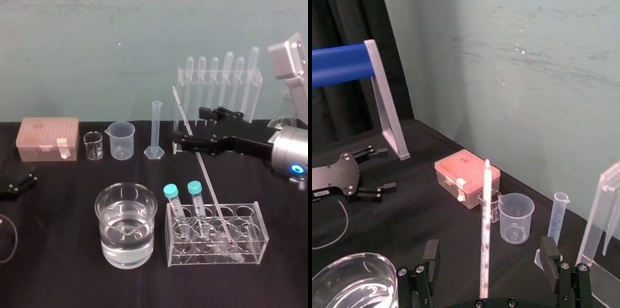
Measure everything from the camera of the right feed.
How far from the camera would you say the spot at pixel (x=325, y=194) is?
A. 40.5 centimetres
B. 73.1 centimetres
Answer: A
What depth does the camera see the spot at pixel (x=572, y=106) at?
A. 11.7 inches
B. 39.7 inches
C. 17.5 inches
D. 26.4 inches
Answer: D
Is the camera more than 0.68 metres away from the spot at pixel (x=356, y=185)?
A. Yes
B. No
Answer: B
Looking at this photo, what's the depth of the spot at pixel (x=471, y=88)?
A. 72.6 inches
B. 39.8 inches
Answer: B
